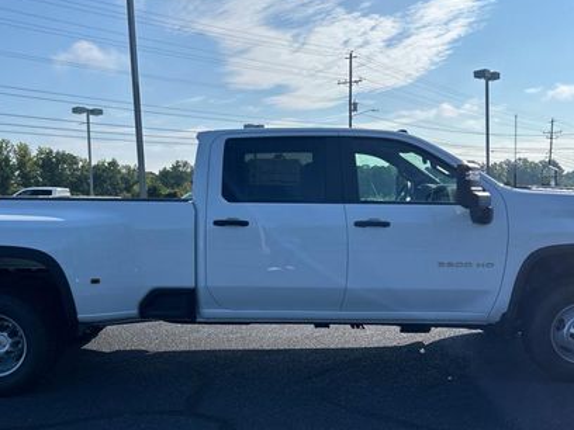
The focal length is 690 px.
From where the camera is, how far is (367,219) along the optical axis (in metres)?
5.41

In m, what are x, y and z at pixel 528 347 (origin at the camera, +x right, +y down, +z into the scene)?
(1.96, 1.09, 5.64)

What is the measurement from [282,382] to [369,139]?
2.14m

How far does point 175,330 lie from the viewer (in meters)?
7.77

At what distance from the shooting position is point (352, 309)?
217 inches

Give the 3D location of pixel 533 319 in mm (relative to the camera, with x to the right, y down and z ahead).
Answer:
(1990, 849, 5601)

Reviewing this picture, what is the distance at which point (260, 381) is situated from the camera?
5.77 m

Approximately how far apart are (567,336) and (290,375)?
2306 millimetres

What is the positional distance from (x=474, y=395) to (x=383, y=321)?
91cm

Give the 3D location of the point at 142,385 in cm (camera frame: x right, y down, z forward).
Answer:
(-121, 144, 567)

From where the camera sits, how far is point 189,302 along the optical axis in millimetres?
5471

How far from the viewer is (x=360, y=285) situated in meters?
5.43

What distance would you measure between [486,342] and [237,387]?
9.51 feet

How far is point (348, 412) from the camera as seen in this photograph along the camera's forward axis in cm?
500

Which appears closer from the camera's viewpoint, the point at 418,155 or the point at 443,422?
the point at 443,422

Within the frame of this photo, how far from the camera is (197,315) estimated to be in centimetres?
551

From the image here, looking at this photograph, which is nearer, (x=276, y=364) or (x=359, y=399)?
(x=359, y=399)

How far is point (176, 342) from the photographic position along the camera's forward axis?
23.7 feet

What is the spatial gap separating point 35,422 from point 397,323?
2.86 meters

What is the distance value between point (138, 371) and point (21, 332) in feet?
3.87
